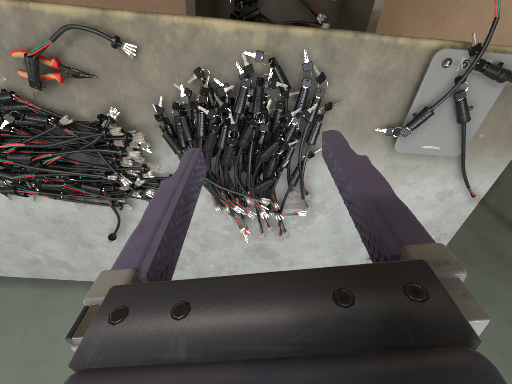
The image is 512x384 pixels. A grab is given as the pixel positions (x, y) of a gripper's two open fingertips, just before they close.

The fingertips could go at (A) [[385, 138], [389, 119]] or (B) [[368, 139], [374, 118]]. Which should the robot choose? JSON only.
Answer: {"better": "A", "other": "misses"}

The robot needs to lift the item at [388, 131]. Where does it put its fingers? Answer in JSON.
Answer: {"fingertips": [[384, 140], [389, 118]]}

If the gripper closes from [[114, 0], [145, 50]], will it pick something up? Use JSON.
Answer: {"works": false, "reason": "misses"}

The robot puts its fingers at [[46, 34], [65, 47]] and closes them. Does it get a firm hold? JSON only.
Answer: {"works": true}

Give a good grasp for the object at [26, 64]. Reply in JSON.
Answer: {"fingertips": [[50, 34], [82, 82]]}

